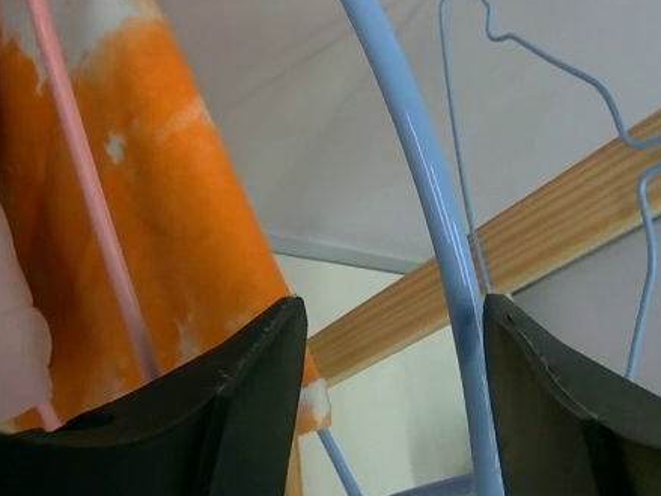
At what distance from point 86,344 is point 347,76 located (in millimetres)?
361

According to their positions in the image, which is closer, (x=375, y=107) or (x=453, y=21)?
(x=453, y=21)

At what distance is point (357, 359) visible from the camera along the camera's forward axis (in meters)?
0.472

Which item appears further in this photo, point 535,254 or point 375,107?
point 375,107

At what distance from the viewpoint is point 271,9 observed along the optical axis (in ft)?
1.480

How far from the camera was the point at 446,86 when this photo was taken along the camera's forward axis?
55.4 centimetres

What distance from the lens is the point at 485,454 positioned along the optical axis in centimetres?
14.6

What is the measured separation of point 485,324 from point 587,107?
0.558 meters

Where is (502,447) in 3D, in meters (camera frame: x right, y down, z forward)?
(0.037, 0.043, 0.124)

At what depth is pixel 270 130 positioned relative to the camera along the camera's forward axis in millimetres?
581

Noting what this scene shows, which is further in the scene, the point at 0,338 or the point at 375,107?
the point at 375,107

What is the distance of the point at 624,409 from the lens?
0.250ft

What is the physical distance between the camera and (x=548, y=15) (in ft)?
1.595

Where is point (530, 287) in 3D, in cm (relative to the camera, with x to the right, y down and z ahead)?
(35.5, 6.9, 101.3)

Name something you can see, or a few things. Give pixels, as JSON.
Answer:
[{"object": "trousers", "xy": [142, 174]}, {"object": "thin empty blue wire hanger", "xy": [562, 70]}, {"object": "pink hanger", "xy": [83, 159]}]

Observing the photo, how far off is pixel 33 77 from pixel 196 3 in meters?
0.236

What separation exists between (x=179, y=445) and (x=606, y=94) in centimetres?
62.8

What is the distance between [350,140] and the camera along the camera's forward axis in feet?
2.008
